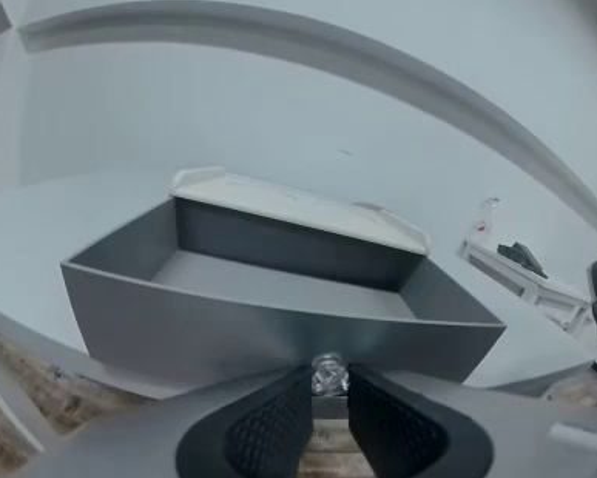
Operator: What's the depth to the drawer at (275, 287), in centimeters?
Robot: 20.1 cm
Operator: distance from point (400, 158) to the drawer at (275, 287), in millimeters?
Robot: 1096 mm
